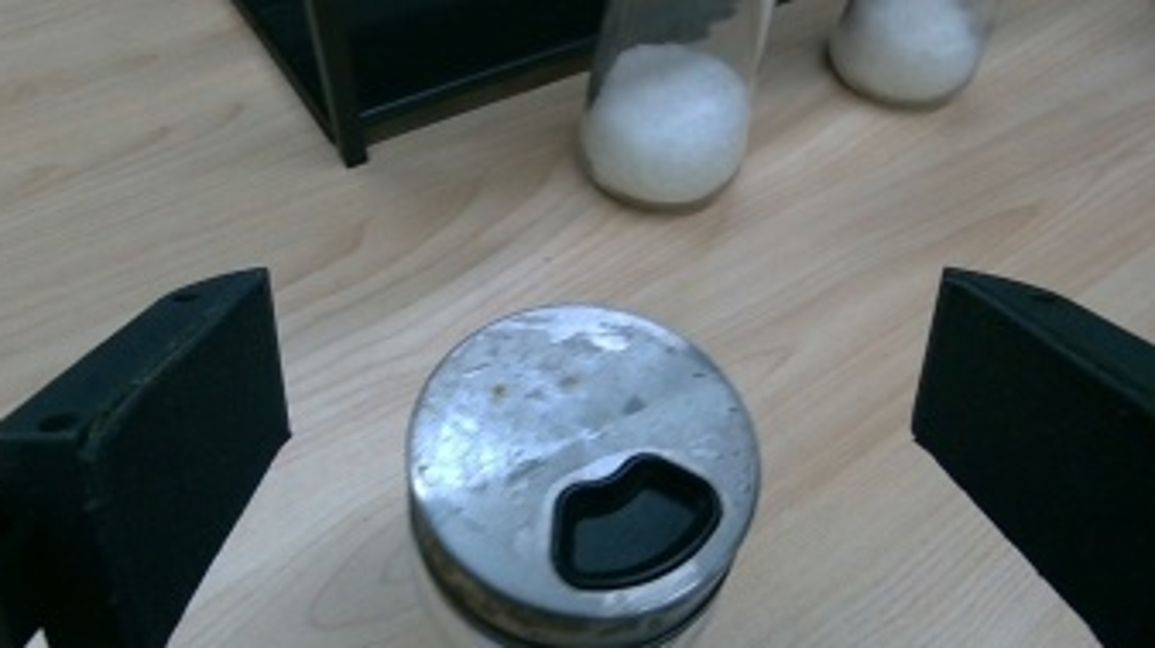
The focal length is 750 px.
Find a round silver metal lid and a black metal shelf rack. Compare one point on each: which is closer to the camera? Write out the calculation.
Round silver metal lid: at (584, 492), depth ≈ 10.2 cm
Black metal shelf rack: at (330, 29), depth ≈ 25.0 cm
Depths: 10.2 < 25.0
Answer: round silver metal lid
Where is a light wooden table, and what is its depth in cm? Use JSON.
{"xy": [22, 111], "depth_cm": 31.3}
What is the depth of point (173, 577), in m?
0.074
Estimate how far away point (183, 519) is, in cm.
7.6
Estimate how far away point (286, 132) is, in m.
0.312
